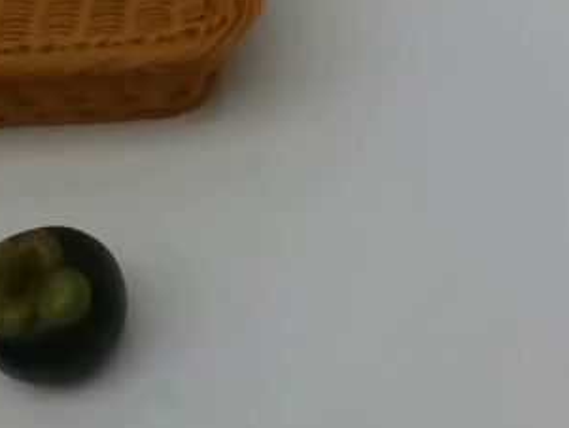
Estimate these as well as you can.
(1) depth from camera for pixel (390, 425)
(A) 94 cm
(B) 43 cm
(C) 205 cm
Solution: B
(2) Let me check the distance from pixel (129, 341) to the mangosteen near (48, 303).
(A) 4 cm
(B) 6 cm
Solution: B
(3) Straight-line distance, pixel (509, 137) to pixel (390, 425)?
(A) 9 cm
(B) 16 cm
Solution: B
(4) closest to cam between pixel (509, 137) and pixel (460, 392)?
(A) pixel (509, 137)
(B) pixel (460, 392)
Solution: B
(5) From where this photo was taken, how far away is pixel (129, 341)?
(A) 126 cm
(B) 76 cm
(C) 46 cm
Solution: C
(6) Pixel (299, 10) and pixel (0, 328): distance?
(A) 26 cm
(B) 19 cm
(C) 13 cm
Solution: A
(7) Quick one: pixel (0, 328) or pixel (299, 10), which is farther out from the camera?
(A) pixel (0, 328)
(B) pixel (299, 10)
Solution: B
